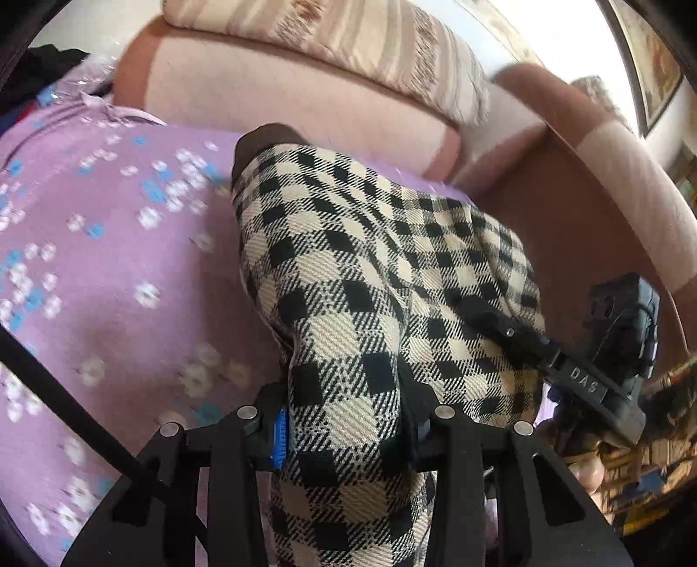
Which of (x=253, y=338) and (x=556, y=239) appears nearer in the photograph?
(x=253, y=338)

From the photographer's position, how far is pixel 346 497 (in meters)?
0.073

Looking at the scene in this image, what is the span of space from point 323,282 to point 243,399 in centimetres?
14.2

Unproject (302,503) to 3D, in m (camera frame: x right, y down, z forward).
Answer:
(-0.016, 0.076, 0.073)

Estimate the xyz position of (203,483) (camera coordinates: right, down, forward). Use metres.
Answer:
(-0.098, 0.131, 0.128)

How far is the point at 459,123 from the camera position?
0.508 meters

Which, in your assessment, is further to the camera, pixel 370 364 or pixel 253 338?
pixel 253 338

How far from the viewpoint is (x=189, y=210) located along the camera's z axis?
0.261 meters

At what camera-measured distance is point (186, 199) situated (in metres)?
0.266

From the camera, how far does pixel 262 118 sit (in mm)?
389

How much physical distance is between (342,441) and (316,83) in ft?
1.681

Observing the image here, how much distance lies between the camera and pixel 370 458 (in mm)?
78

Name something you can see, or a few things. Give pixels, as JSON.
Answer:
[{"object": "brown armrest", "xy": [580, 210]}, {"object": "purple flowered bed cover", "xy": [109, 279]}]

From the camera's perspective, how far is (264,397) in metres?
0.090

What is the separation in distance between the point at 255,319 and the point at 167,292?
90 mm

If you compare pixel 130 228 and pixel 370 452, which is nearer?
pixel 370 452

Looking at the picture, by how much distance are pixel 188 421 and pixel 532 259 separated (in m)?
0.738

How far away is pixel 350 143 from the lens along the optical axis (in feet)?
1.574
